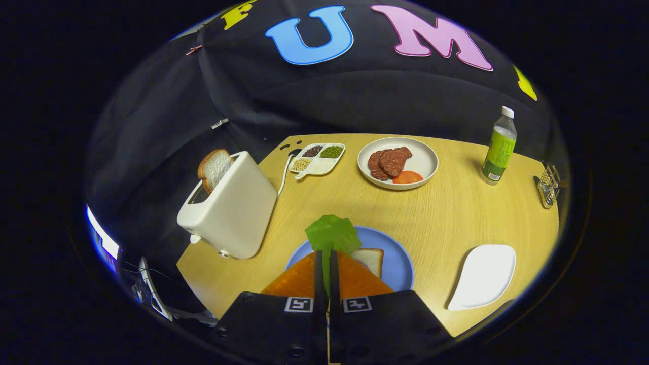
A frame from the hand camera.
the spot at [393, 255] distance to camera: 9.2in
3D distance between the spot at [235, 207] and the spot at [289, 144]: 19.3in
depth at the spot at [289, 144]: 27.0in
